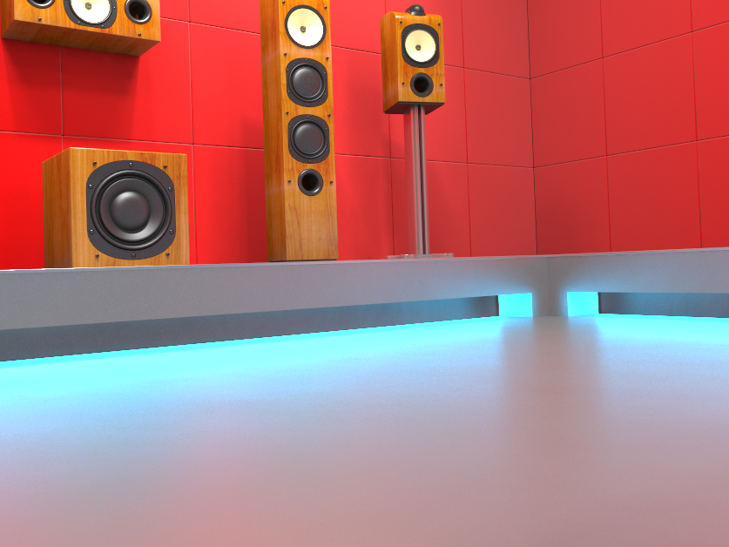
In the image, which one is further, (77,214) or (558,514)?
(77,214)

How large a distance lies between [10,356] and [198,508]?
65.7 inches

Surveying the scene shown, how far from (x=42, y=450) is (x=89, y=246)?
1362 mm

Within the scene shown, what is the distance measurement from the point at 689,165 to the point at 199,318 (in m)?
2.34

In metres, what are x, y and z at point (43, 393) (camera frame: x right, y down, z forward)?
(-0.63, 0.24, 1.56)

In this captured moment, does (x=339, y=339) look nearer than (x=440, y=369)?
No

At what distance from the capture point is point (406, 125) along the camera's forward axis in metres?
3.24

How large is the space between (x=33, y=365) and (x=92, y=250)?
0.40m

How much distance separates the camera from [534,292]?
10.3ft

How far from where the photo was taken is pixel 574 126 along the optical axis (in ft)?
13.2

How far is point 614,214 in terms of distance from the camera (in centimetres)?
385

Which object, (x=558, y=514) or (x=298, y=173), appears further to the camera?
(x=298, y=173)

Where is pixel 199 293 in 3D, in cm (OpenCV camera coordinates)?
(-49, 6, 231)

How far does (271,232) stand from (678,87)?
2.03m

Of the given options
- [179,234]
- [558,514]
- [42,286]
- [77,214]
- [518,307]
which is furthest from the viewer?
[518,307]

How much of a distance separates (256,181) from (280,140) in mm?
508

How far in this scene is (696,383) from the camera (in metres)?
1.37

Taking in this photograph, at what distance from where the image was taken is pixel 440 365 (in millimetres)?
1750

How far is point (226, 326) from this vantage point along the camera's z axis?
2.58 metres

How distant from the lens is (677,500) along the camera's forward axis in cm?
72

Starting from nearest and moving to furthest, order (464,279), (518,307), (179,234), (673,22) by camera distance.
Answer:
(179,234) < (464,279) < (518,307) < (673,22)

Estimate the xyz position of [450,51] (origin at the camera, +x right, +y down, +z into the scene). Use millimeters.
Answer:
(445, -1144, 3942)

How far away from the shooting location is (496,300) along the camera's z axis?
10.8 feet
